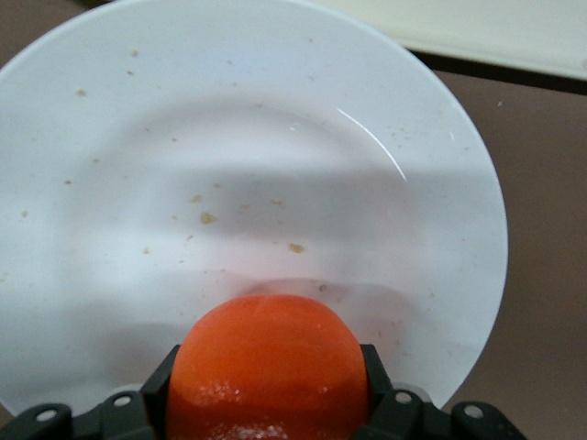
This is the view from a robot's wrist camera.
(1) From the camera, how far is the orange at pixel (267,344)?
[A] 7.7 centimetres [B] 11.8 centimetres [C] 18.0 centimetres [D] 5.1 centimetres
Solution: [B]
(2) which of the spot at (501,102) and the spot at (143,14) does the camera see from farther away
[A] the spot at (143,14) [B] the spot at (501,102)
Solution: [B]
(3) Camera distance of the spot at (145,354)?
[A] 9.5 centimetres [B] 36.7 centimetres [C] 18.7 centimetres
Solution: [C]
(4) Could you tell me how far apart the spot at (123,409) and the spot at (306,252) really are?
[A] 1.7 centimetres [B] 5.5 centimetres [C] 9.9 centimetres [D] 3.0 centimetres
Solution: [C]
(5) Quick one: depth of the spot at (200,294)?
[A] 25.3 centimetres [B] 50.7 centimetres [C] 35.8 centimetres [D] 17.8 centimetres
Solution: [D]
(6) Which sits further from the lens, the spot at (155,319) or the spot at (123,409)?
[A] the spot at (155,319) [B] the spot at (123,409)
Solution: [A]
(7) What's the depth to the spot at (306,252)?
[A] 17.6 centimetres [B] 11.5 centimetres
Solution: [A]
